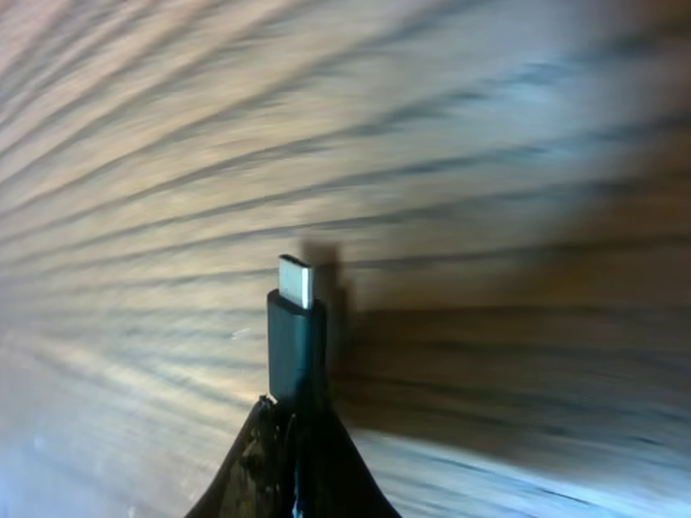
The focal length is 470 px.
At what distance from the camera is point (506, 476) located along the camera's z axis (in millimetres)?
86

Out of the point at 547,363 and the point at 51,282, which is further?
the point at 51,282

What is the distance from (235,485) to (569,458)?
0.05 meters

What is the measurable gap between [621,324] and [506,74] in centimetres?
3.7

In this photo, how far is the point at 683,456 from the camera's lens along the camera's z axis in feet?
0.23

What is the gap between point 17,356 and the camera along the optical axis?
0.18 meters

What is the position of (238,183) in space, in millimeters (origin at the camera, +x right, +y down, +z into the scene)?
(-20, -14, 87)

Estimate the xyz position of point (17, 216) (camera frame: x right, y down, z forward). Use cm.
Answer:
(-9.9, -1.3, 13.3)

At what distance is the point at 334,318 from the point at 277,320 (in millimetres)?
12

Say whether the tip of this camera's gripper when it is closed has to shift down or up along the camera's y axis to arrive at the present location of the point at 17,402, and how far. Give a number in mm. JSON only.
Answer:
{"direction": "down", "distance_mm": 32}

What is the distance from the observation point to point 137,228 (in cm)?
10.7

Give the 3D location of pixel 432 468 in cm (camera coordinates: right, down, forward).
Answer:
(1.7, 4.1, 9.4)

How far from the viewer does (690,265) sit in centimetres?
5.9

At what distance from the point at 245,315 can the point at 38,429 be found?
17.2 centimetres

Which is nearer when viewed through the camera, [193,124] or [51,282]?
[193,124]

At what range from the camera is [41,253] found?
0.442ft

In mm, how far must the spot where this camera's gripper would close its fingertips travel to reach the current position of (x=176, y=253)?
48

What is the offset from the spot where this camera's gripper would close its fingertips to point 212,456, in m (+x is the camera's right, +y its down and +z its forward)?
(-0.031, 0.024, 0.040)

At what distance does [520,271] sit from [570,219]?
10 mm

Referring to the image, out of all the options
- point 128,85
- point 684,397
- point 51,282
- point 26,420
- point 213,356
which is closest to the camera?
point 684,397

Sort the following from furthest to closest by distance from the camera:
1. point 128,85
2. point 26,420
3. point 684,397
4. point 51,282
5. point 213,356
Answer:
point 26,420 > point 51,282 > point 213,356 > point 128,85 > point 684,397

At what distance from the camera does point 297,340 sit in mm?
80

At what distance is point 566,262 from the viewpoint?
0.216 feet

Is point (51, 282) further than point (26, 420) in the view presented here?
No

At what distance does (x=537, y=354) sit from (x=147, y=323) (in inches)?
3.75

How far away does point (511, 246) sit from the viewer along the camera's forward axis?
0.07 m

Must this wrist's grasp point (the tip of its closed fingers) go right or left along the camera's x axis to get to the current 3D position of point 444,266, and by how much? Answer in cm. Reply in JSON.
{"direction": "right", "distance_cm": 2.3}
